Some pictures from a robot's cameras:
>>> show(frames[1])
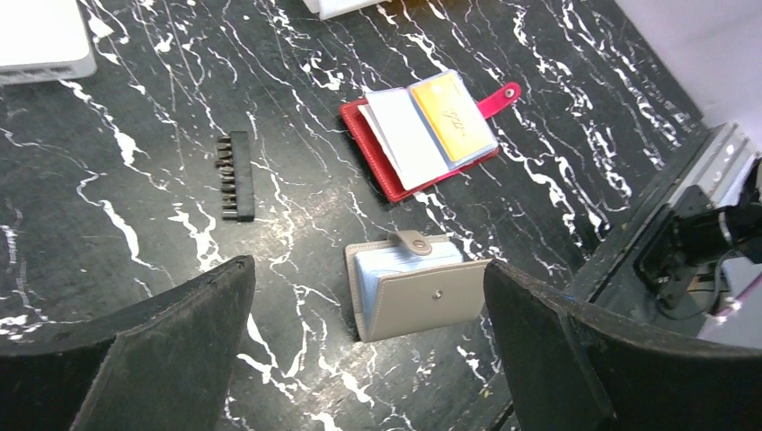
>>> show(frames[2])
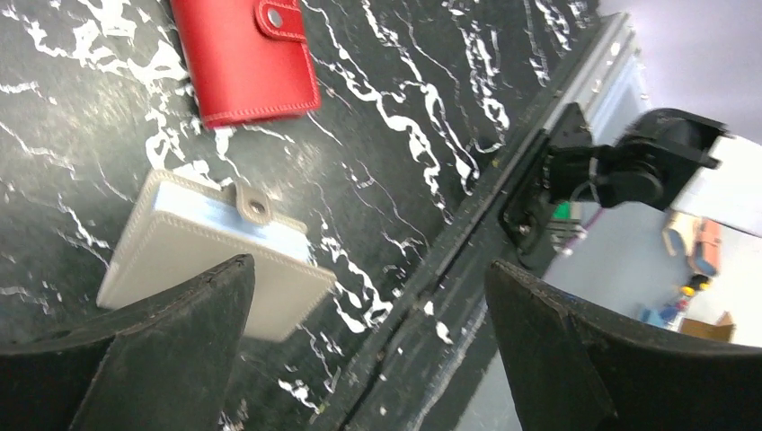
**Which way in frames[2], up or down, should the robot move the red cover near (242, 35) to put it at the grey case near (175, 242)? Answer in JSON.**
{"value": "down"}

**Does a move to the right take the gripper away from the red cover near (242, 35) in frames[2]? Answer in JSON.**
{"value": true}

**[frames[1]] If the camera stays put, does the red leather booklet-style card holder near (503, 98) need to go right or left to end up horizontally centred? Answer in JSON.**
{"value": "left"}

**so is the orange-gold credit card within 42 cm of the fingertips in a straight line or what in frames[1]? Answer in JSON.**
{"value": true}

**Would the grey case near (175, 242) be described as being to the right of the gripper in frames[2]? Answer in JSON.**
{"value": false}

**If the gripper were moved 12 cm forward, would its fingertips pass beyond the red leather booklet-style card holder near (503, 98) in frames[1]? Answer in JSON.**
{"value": false}

